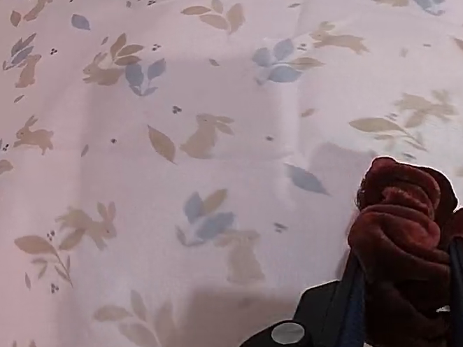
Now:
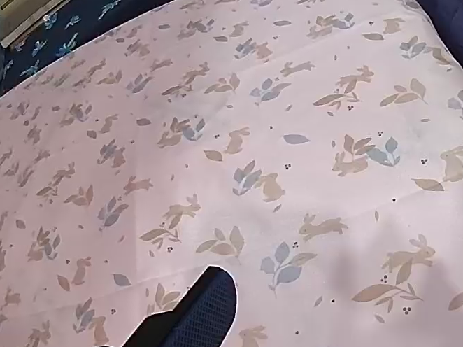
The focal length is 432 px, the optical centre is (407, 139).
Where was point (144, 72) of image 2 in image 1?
[299, 40]
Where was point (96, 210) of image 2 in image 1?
out of view
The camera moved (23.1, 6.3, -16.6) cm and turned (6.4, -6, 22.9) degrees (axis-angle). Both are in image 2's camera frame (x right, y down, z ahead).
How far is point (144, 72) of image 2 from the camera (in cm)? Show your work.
Match in image 1: (299, 40)
Lens distortion: too large to triangulate
Depth ≈ 38.5 cm
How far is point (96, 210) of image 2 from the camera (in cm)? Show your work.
Match in image 1: out of view, so can't triangulate
Depth ≈ 27.9 cm
